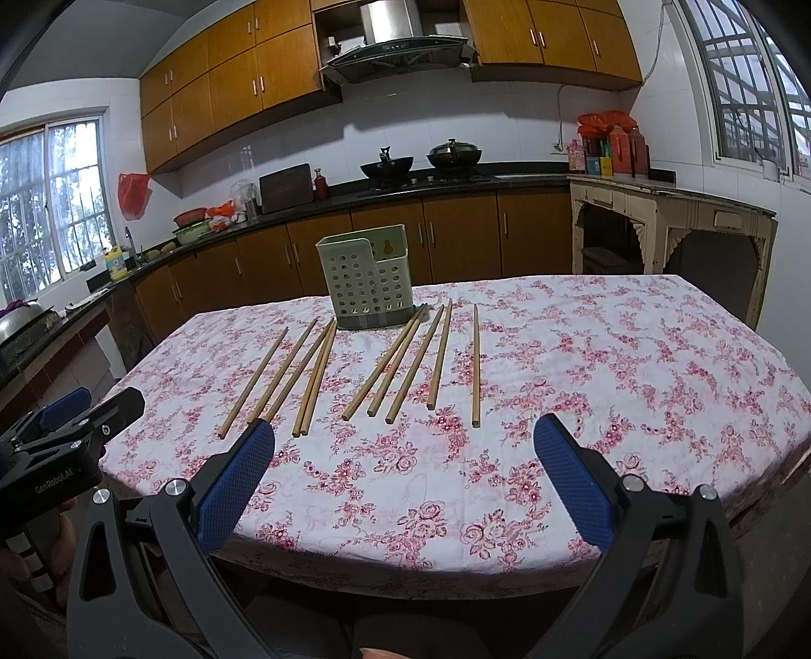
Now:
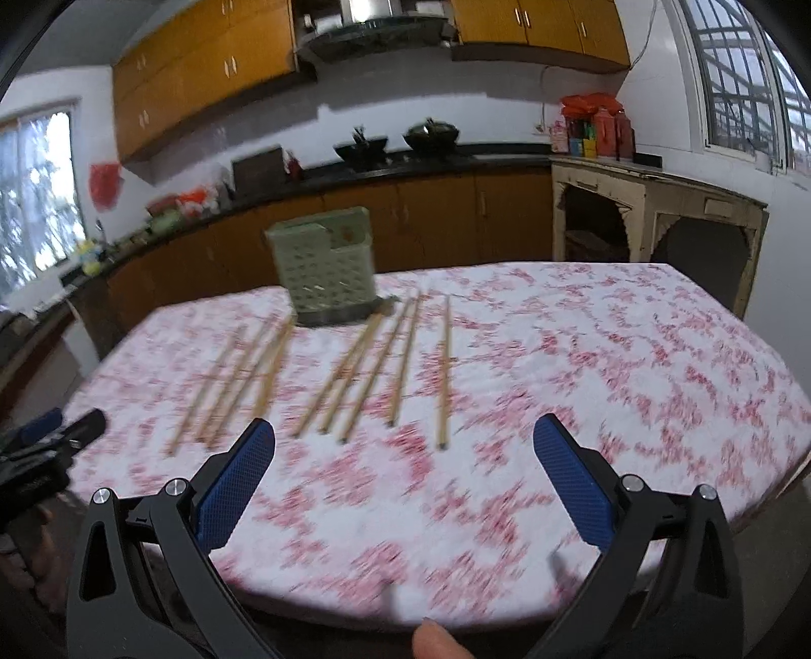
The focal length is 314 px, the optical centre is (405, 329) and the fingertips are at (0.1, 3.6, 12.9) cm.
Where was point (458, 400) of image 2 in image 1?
[488, 388]
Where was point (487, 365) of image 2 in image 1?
[512, 361]
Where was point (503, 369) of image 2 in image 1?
[526, 364]
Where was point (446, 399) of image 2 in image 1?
[477, 388]
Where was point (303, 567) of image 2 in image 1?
[354, 526]
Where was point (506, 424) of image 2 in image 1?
[530, 407]
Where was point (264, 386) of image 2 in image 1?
[312, 379]
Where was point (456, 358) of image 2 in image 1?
[485, 355]
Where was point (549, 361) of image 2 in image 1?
[565, 358]
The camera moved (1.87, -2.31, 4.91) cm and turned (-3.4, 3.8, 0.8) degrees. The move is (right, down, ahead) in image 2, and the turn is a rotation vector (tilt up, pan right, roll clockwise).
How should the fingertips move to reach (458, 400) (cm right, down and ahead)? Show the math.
In image 1: (488, 388)
Lens distortion: small
With the camera's turn undone = (488, 388) rotated by (3.4, -3.8, -0.8) degrees = (466, 367)
Parallax in y = 367 − 400 = -33 px
Pixels from centre = 367 − 329 = 38 px
Depth = (focal length × move down − pixels from centre × move ahead) / parallax = (314 × (-2.31) − 38 × 4.91) / (-33) = (-725.34 − 186.58) / (-33) = -911.92 / (-33) = 27.6 cm
Right of the camera ≈ 4.9 cm
Down from the camera ≈ 6.4 cm
Offset = (right, down, depth) − fingertips = (4.9, 6.4, 27.6) − (0.1, 3.6, 12.9) = (4.8, 2.8, 14.7) cm
Would the fingertips close on that exact spot? no
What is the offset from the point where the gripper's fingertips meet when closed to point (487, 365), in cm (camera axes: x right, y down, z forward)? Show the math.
In image 1: (512, 361)
Lens distortion: small
With the camera's turn undone = (512, 361) rotated by (3.4, -3.8, -0.8) degrees = (489, 340)
Parallax in y = 340 − 365 = -25 px
Pixels from centre = 340 − 329 = 11 px
Depth = (focal length × move down − pixels from centre × move ahead) / parallax = (314 × (-2.31) − 11 × 4.91) / (-25) = (-725.34 − 54.01) / (-25) = -779.35 / (-25) = 31.2 cm
Right of the camera ≈ 8.4 cm
Down from the camera ≈ 3.7 cm
Offset = (right, down, depth) − fingertips = (8.4, 3.7, 31.2) − (0.1, 3.6, 12.9) = (8.3, 0.1, 18.3) cm
Would the fingertips close on that exact spot? no
